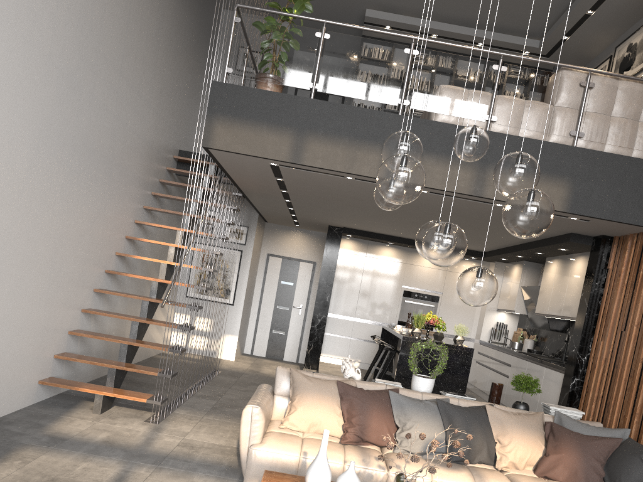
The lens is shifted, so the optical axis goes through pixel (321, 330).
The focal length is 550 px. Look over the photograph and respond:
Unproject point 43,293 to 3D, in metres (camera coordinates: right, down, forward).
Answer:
(-2.54, -0.34, 5.02)

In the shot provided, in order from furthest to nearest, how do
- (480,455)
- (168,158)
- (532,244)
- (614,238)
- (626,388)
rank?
(168,158) > (532,244) > (614,238) > (626,388) > (480,455)

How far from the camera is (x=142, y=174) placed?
6.98 m

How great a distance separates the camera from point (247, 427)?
4.03 metres

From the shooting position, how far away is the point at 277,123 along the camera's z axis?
16.6ft

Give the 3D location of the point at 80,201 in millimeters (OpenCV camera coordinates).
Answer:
(-2383, -1280, 5438)

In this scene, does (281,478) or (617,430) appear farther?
(617,430)

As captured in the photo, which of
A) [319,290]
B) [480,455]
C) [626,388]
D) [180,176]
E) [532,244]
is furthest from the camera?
[319,290]

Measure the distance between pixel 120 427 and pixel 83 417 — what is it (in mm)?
386

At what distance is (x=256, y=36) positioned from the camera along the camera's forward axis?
5.07 meters

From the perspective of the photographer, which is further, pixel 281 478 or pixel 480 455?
pixel 480 455

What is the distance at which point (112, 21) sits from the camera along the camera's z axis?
5.43m

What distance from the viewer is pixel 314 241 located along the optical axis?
10.9 meters

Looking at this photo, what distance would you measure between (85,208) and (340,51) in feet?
9.63

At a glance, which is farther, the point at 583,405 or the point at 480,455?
the point at 583,405

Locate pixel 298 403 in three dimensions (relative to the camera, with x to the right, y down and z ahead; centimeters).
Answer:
(-19, 59, 448)

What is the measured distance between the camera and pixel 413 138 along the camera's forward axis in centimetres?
282

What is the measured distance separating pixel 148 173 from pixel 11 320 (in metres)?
3.30

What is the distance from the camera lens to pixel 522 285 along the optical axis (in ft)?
28.6

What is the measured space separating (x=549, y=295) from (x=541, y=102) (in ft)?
10.1

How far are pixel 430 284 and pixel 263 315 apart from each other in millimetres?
3345

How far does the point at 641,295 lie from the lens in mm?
5201

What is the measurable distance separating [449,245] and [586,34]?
6965 mm
